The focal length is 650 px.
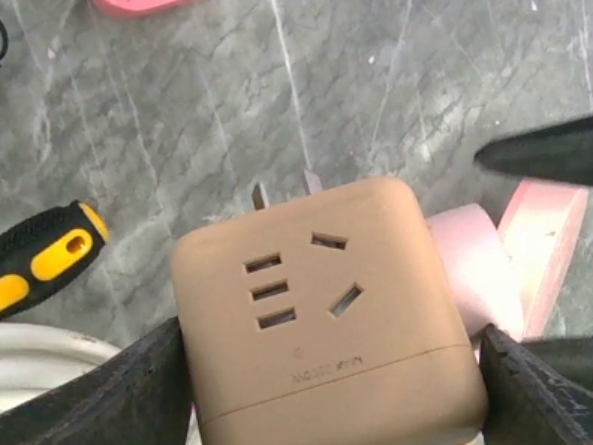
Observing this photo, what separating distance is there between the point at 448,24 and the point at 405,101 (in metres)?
0.054

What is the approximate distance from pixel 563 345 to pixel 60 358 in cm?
15.3

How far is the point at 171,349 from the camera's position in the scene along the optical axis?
12.8 centimetres

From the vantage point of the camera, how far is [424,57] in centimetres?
34.4

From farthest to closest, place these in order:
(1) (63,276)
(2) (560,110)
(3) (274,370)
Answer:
(2) (560,110) → (1) (63,276) → (3) (274,370)

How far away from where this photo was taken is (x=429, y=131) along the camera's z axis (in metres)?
0.346

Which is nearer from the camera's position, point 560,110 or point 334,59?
point 334,59

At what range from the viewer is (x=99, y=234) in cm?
23.3

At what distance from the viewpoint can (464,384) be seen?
119mm

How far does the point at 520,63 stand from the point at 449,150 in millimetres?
80

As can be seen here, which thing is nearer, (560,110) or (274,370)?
(274,370)

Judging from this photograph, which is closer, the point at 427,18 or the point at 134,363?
the point at 134,363

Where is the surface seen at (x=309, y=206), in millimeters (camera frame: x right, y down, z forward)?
(3, -3, 139)

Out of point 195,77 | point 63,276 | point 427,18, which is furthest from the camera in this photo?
point 427,18

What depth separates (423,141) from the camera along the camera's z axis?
344 mm

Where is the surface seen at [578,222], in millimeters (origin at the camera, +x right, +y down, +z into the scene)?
(180, 0, 396)

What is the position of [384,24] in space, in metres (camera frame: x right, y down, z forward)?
(0.045, -0.099, 0.329)

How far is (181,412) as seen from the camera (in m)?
0.132

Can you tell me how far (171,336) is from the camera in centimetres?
13.4

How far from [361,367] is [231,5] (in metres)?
0.208

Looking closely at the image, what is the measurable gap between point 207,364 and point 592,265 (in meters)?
0.372

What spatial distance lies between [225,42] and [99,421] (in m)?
0.218

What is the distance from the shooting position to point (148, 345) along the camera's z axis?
0.128 meters
